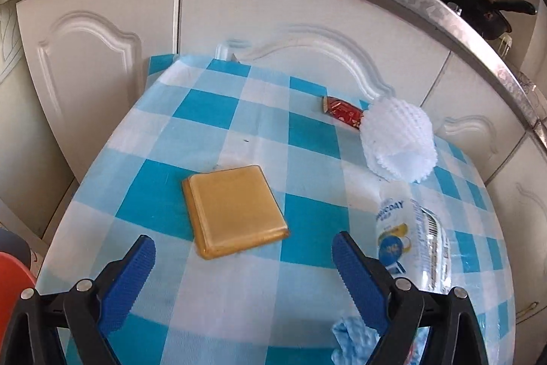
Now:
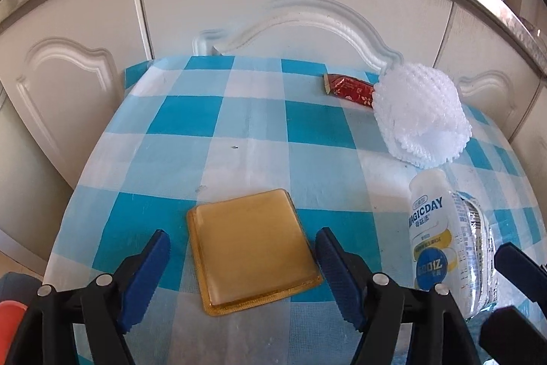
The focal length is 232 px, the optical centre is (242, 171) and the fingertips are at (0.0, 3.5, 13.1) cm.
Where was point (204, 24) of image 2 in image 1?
[231, 33]
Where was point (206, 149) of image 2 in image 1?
[223, 138]
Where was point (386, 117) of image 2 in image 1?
[368, 138]
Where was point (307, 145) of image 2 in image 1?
[302, 150]
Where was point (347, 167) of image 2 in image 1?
[332, 171]
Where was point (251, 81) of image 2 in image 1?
[263, 91]
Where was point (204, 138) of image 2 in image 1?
[221, 129]
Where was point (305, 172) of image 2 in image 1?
[298, 169]
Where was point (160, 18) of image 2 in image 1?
[194, 19]
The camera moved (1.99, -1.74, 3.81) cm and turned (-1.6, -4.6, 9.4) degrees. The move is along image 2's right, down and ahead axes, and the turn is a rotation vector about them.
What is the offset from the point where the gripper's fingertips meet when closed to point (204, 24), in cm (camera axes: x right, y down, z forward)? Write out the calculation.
Match in image 1: (231, 33)
Lens distortion: large, but it has little effect on this depth
Without the rotation = (231, 33) rotated by (1.6, 4.6, -9.4) degrees = (226, 27)
Shift in x = 226 − 204 = 22 px
Pixels from centre = 226 − 242 = -16 px
Depth = (focal length × move right − pixels from centre × move ahead) ÷ shift = (232 × 1.99 − (-16) × 3.81) ÷ 22 = (461.68 − (-60.96)) ÷ 22 = 522.64 ÷ 22 = 23.8 cm
Right of the camera ≈ -4.7 cm
Down from the camera ≈ -18.0 cm
Offset = (right, down, depth) − fingertips = (-4.7, -18.0, 23.8) − (0.0, 3.5, 13.1) = (-4.7, -21.5, 10.7) cm
Between the fingers? no
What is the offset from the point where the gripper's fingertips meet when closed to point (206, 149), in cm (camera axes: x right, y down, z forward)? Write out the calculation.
Match in image 1: (223, 138)
Lens distortion: small
Without the rotation = (223, 138) rotated by (1.6, 4.6, -9.4) degrees = (236, 134)
Shift in x = 236 − 206 = 30 px
Pixels from centre = 236 − 242 = -6 px
Depth = (focal length × move right − pixels from centre × move ahead) ÷ shift = (232 × 1.99 − (-6) × 3.81) ÷ 30 = (461.68 − (-22.86)) ÷ 30 = 484.54 ÷ 30 = 16.2 cm
Right of the camera = (x − centre x) × depth ÷ focal length = (206 − 242) × 16.2 ÷ 232 = -2.5 cm
Down from the camera = (y − centre y) × depth ÷ focal length = (149 − 171) × 16.2 ÷ 232 = -1.5 cm
Offset = (right, down, depth) − fingertips = (-2.5, -1.5, 16.2) − (0.0, 3.5, 13.1) = (-2.5, -5.0, 3.1) cm
Between the fingers? no
